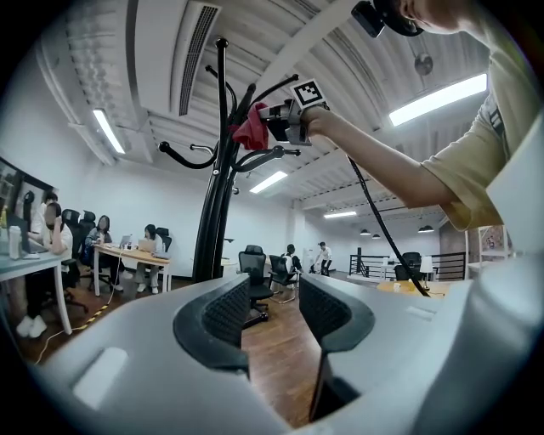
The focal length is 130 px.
What distance is point 334,240 from the camera at? Round it. Don't use digits.
sixteen feet
What distance is point 177,201 from the camera at? Round it. Don't use digits.
eight feet
What distance is point 288,163 from the camera at? Round it. Don't use digits.
nine feet
What distance is point 233,248 from the camera at? Round it. Don't use digits.
ten feet
What distance is point 356,271 from the camera at? Round it. Don't use digits.
thirteen feet
What distance is point 217,112 from the camera at? Round it. Don't use digits.
five feet
